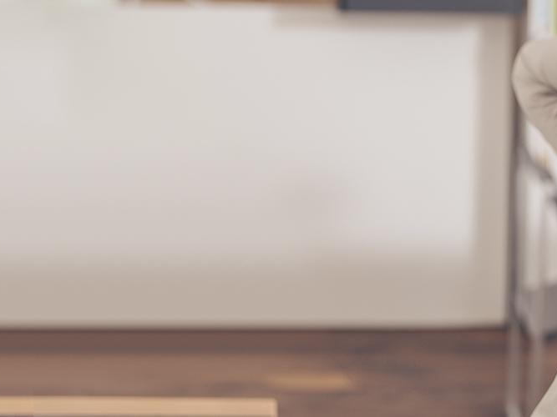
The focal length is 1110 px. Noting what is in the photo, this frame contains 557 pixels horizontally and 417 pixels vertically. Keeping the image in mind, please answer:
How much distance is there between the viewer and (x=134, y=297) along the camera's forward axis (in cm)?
294

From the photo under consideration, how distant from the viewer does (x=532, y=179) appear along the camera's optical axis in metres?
2.58

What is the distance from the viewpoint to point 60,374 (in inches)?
102

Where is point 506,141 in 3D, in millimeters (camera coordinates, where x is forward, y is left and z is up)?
(2775, -576, 170)

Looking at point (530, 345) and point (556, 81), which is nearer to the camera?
point (556, 81)

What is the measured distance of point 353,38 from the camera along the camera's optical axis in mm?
2714

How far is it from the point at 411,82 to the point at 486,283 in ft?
1.90

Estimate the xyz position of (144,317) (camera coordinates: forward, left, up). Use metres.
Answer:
(2.95, 0.35, -0.29)

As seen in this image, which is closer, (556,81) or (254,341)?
(556,81)

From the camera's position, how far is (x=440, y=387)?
245 cm

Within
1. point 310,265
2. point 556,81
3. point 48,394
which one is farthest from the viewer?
point 310,265

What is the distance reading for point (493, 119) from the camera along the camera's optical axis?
2760mm

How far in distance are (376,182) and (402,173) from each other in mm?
72

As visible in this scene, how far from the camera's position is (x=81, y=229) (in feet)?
9.51

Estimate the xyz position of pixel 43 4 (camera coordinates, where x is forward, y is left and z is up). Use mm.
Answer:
(2716, 559, 489)

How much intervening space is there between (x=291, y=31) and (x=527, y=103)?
63.0 inches

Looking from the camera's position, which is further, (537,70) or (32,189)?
(32,189)

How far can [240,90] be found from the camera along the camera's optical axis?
2.76 m

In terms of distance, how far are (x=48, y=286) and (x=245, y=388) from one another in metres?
0.74

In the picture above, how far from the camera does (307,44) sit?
2721 mm

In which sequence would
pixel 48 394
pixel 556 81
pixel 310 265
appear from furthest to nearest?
pixel 310 265
pixel 48 394
pixel 556 81

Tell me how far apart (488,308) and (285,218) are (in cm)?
59

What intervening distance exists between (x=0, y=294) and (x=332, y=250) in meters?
0.87
